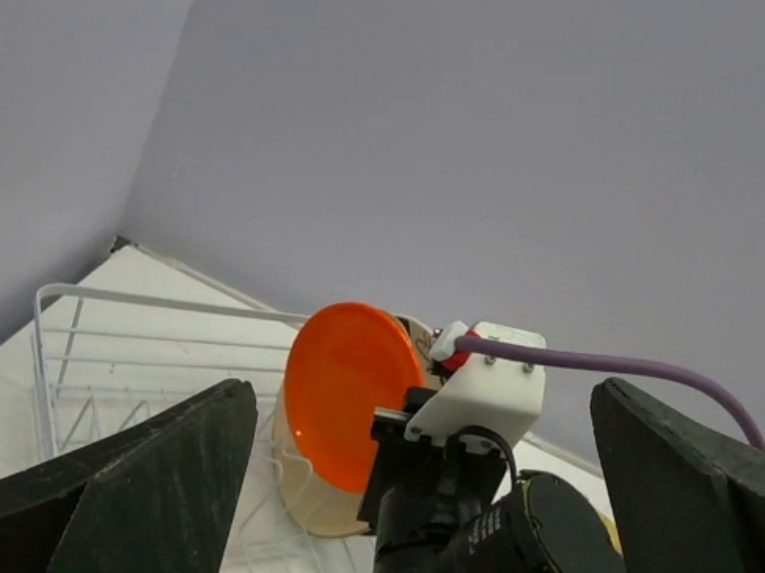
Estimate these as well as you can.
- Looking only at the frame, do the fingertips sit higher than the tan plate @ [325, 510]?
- yes
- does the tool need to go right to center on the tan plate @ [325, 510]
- no
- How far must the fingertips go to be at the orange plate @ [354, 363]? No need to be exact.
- 36 centimeters
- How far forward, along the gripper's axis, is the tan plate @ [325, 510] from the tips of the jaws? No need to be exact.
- 12 centimeters
